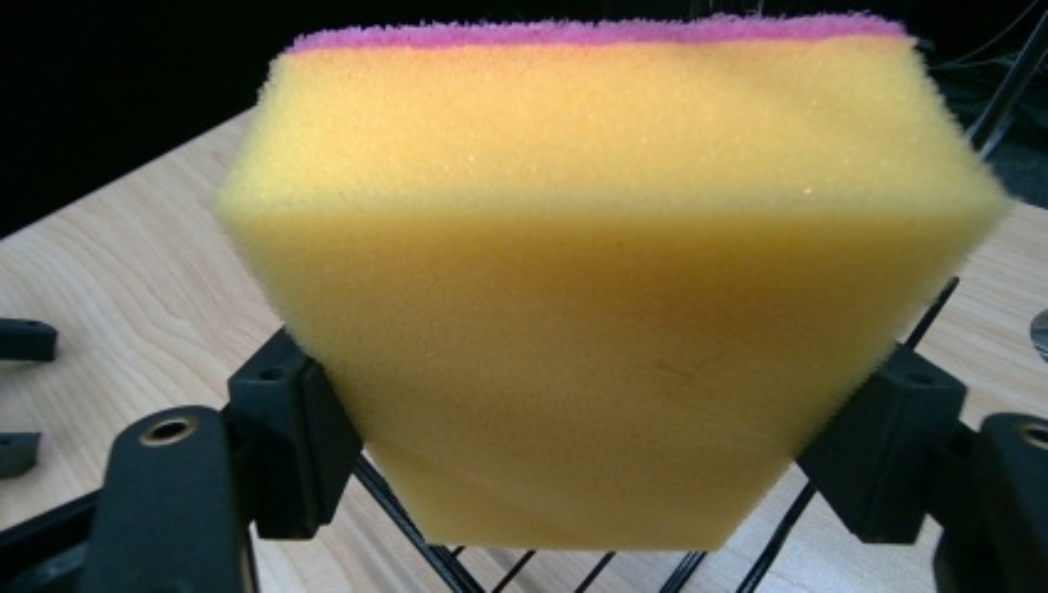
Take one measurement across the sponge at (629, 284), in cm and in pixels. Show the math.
Actual span ≈ 5.8 cm
Edges: (267, 294), (944, 277)
Span in the image = sqrt((944 - 267)^2 + (294 - 277)^2) = 677 px
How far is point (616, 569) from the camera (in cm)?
19.0
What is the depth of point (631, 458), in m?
0.073
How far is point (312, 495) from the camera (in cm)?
6.9
